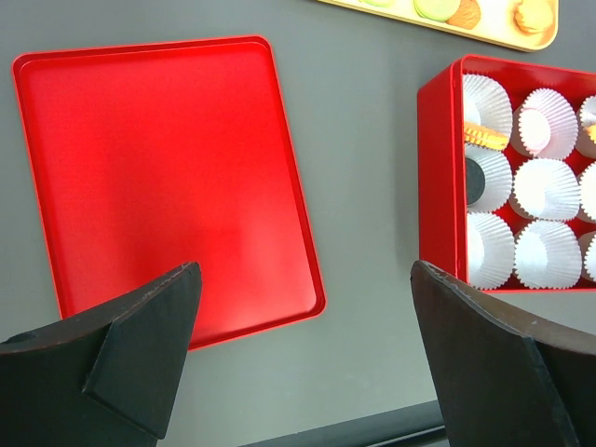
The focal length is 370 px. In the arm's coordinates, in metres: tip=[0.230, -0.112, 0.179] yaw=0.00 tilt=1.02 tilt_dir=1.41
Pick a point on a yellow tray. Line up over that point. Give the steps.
Yellow tray: at (497, 28)
Where the gripper would land: (258, 271)
Offset right in the picture ≈ 0.246 m
Offset up in the picture ≈ 0.256 m
Picture right, in the arm's axes = (cos(yaw), sin(yaw)) = (cos(0.00), sin(0.00)) = (1.000, 0.000)
Picture up, in the arm's axes = (-sin(yaw), cos(yaw)) = (0.000, 1.000)
Move = offset right × picture right + offset up × picture up = 0.246 × (1.000, 0.000) + 0.256 × (0.000, 1.000) = (0.246, 0.256) m
Goal = tip + move = (0.230, -0.112) + (0.246, 0.256) = (0.476, 0.144) m
Length of the move = √(0.246² + 0.256²) = 0.355 m
Lined up already (within 0.02 m)? 0.355 ≥ 0.02, so no
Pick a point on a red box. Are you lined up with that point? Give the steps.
Red box: at (441, 160)
Where the gripper would land: (258, 271)
Offset right in the picture ≈ 0.152 m
Offset up in the picture ≈ 0.095 m
Picture right, in the arm's axes = (cos(yaw), sin(yaw)) = (cos(0.00), sin(0.00)) = (1.000, 0.000)
Picture up, in the arm's axes = (-sin(yaw), cos(yaw)) = (0.000, 1.000)
Move = offset right × picture right + offset up × picture up = 0.152 × (1.000, 0.000) + 0.095 × (0.000, 1.000) = (0.152, 0.095) m
Goal = tip + move = (0.230, -0.112) + (0.152, 0.095) = (0.382, -0.017) m
Length of the move = √(0.152² + 0.095²) = 0.179 m
Lined up (within 0.02 m)? 0.179 ≥ 0.02, so no
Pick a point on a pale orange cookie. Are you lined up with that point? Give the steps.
Pale orange cookie: at (535, 16)
Where the gripper would land: (258, 271)
Offset right in the picture ≈ 0.280 m
Offset up in the picture ≈ 0.265 m
Picture right, in the arm's axes = (cos(yaw), sin(yaw)) = (cos(0.00), sin(0.00)) = (1.000, 0.000)
Picture up, in the arm's axes = (-sin(yaw), cos(yaw)) = (0.000, 1.000)
Move = offset right × picture right + offset up × picture up = 0.280 × (1.000, 0.000) + 0.265 × (0.000, 1.000) = (0.280, 0.265) m
Goal = tip + move = (0.230, -0.112) + (0.280, 0.265) = (0.510, 0.153) m
Length of the move = √(0.280² + 0.265²) = 0.386 m
Lined up (within 0.02 m)? 0.386 ≥ 0.02, so no
